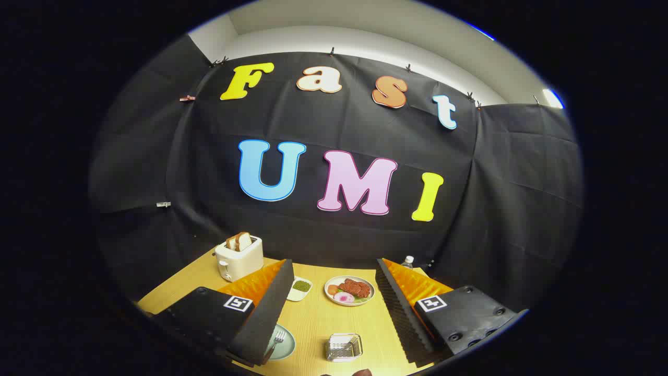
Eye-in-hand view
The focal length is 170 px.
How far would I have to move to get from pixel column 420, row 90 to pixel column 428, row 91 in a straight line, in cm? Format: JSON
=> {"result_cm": 5}
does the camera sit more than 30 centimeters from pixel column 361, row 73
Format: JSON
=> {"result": true}
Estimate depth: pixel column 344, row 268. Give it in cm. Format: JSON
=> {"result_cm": 83}
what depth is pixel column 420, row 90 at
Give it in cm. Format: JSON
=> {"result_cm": 69}
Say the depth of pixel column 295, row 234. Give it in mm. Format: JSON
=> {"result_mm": 769}
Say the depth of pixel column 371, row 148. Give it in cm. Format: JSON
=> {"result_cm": 73}
